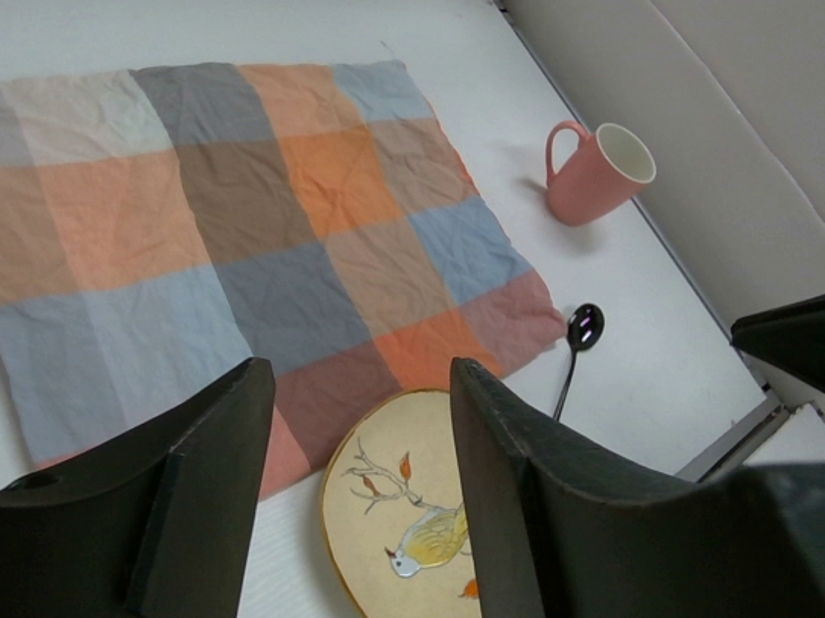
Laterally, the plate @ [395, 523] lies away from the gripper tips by 1.6cm right.
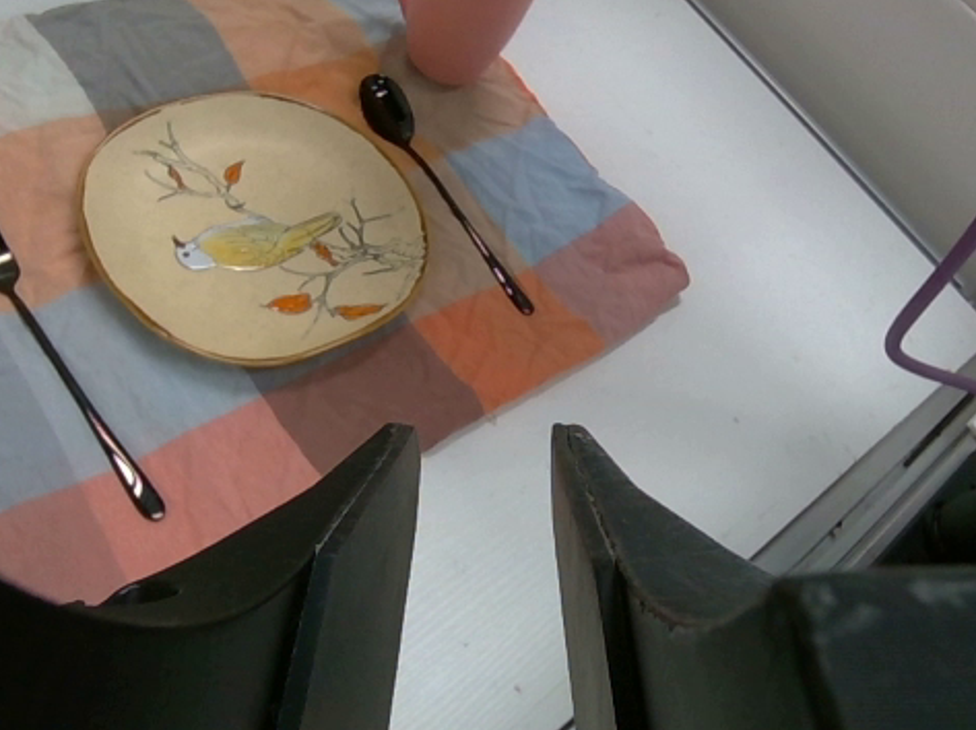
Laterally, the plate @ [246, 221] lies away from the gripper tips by 15.4cm left.
